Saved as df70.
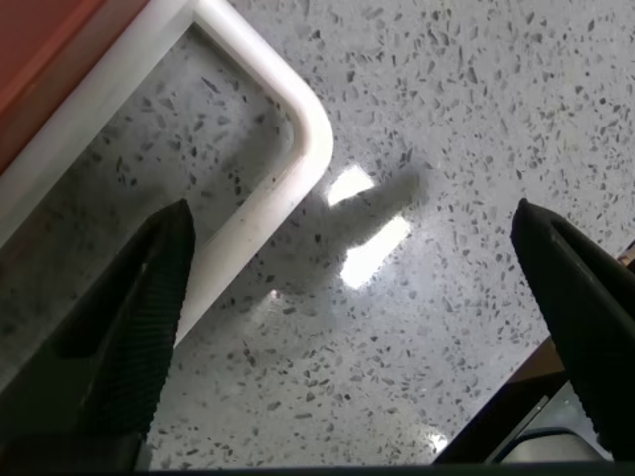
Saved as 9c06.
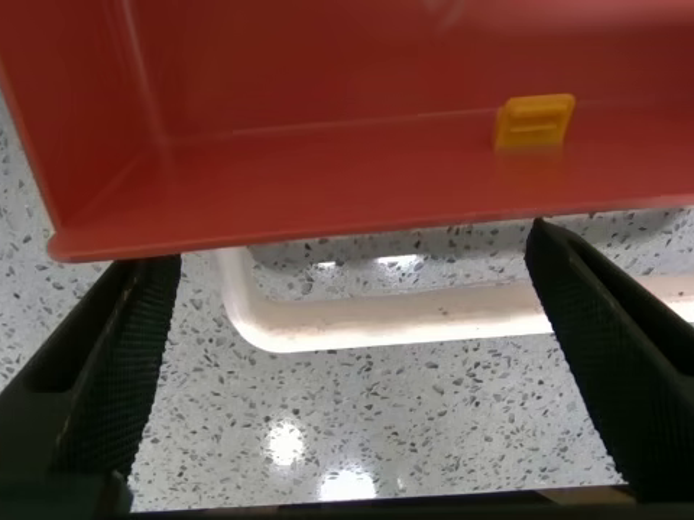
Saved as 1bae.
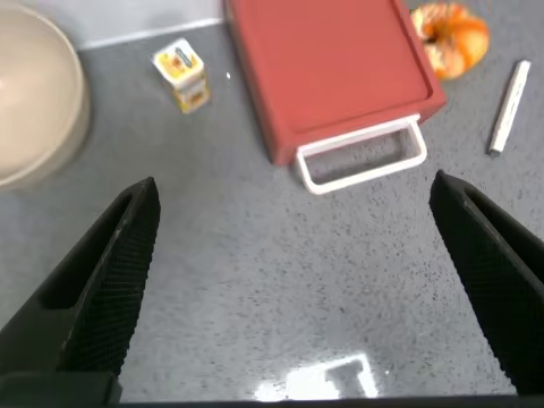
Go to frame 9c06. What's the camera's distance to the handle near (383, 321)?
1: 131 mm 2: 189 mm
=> 1: 131 mm
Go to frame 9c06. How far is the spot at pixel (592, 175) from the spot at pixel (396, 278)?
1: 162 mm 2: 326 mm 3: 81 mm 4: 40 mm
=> 3: 81 mm
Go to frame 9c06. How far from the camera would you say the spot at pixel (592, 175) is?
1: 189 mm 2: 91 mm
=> 2: 91 mm
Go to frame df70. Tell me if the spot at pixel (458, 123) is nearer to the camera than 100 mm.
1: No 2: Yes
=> 1: No
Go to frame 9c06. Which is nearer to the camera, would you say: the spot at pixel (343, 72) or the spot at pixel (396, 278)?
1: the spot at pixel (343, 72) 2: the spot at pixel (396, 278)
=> 1: the spot at pixel (343, 72)
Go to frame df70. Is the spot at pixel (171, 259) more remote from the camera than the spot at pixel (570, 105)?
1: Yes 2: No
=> 2: No
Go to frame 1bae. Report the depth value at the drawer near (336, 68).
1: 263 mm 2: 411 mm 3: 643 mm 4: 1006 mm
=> 2: 411 mm
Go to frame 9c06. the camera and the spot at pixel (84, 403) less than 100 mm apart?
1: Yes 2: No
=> 1: Yes
